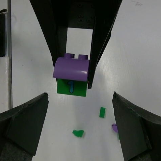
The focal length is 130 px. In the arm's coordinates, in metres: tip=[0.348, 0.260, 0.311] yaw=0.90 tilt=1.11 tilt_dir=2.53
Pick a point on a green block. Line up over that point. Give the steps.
Green block: pixel (71, 88)
Spot straight below the gripper: (79, 96)
Error right in the image: about -0.007 m
Error up in the image: about 0.007 m
Image right, in the arm's axes = (cos(yaw), sin(yaw)) = (cos(0.90), sin(0.90)) = (0.622, 0.783)
Image up, in the arm's axes = (-sin(yaw), cos(yaw)) = (-0.783, 0.622)
Move = error right * image right + error up * image up = -0.007 * (0.622, 0.783) + 0.007 * (-0.783, 0.622) = (-0.010, -0.001) m
New position = tip + move = (0.348, 0.260) + (-0.010, -0.001) = (0.338, 0.259) m
Length of the move = sqrt((-0.010)^2 + (-0.001)^2) = 0.010 m
Already lined up (within 0.02 m)? 0.010 < 0.02, so yes
